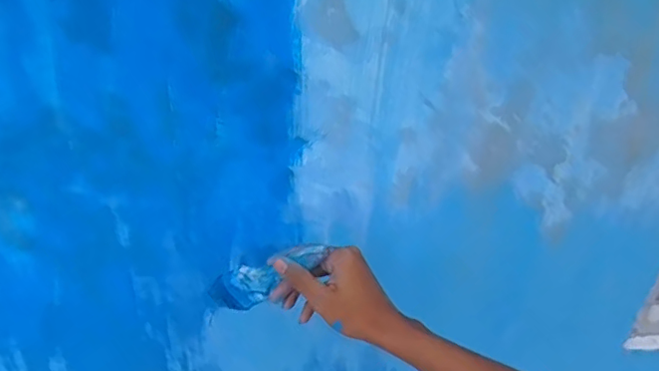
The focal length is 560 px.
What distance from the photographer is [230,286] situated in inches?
23.51

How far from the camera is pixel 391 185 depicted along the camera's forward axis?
2.080ft

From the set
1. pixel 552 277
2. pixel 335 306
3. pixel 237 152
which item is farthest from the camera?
pixel 552 277

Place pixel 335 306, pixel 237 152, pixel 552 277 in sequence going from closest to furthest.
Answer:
pixel 335 306 < pixel 237 152 < pixel 552 277

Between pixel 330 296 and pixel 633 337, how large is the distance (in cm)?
53.0

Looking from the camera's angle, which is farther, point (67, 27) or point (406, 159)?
point (406, 159)

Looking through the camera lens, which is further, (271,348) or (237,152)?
(271,348)

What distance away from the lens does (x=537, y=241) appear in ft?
2.255

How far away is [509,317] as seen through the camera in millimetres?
752

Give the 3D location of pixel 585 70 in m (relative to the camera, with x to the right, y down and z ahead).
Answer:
(0.260, -0.117, 0.566)

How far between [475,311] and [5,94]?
608 millimetres

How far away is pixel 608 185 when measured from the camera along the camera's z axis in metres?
0.639

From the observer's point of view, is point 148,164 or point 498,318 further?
point 498,318

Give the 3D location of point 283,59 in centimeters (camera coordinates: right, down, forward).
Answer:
(-4.5, -12.4, 54.8)

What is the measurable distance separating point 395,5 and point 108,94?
296 mm

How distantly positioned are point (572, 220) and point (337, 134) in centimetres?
30.7

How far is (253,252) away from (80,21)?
31.2 centimetres

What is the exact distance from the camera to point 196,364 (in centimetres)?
78.4

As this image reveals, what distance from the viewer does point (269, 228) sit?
65.5 cm

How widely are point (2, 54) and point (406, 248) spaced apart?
483 mm

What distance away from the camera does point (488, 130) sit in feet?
1.958

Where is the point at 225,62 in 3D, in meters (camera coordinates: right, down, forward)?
(-0.102, -0.121, 0.547)

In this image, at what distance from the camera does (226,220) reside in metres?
0.647
